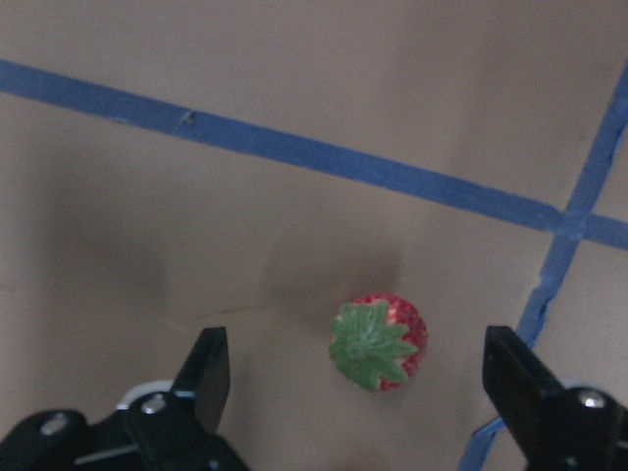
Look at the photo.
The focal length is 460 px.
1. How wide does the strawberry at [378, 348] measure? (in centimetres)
3.0
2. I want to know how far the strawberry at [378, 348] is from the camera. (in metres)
0.142
